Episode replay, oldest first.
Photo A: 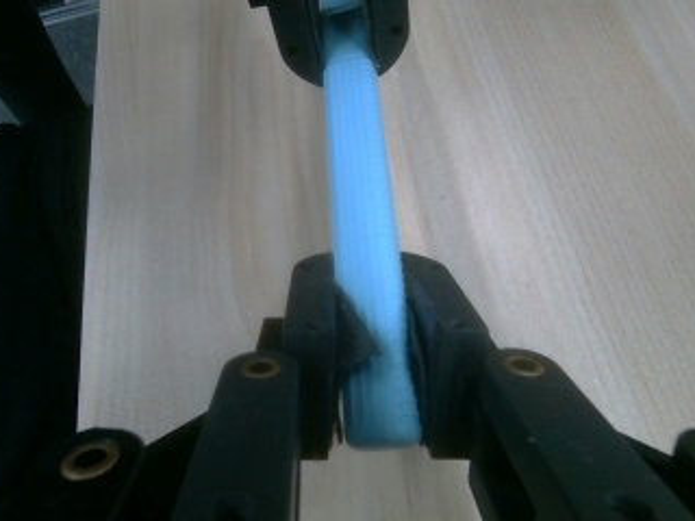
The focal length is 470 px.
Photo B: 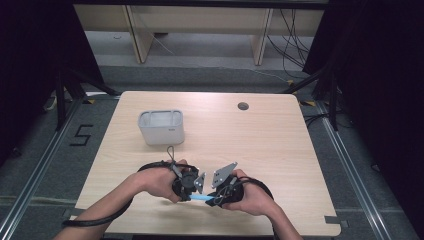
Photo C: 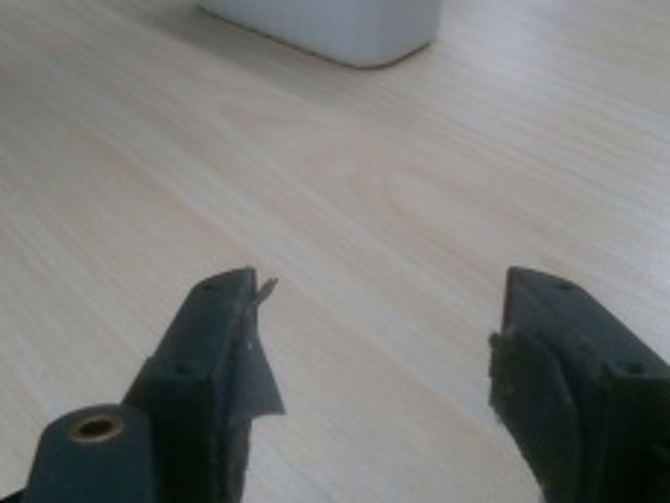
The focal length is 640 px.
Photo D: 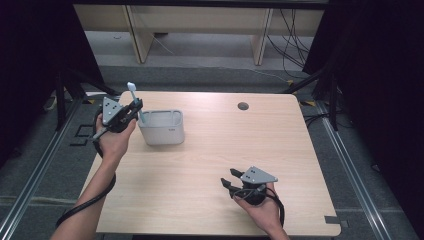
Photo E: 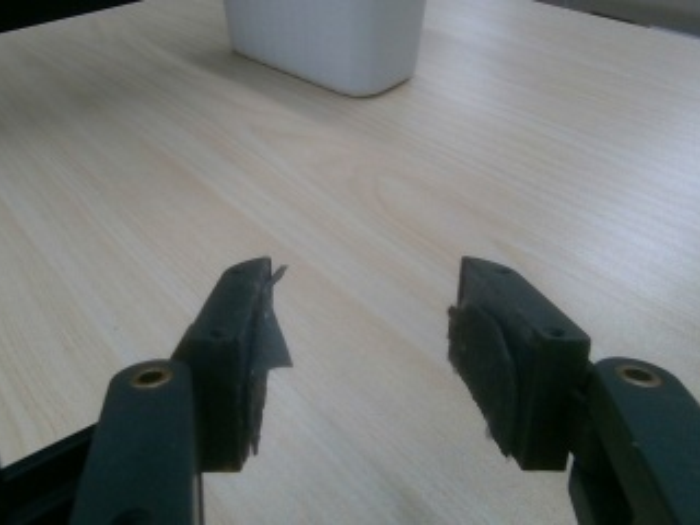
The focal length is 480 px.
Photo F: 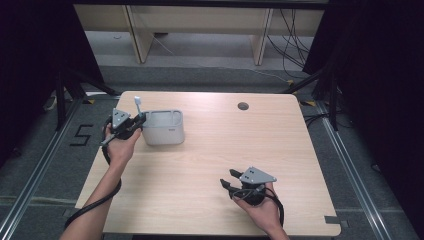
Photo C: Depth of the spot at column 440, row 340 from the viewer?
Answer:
about 7.4 inches
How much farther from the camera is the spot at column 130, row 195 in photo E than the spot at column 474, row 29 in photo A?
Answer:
2.4 inches
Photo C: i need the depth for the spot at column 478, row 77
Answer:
about 12.2 inches
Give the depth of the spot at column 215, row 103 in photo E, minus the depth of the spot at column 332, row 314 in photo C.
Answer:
4.0 inches
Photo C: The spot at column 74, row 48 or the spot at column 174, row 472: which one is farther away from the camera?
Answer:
the spot at column 74, row 48
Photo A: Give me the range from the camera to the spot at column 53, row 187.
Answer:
about 9.5 inches
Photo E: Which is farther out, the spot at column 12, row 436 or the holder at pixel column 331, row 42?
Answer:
the holder at pixel column 331, row 42
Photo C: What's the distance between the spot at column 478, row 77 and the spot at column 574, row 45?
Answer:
about 2.7 inches
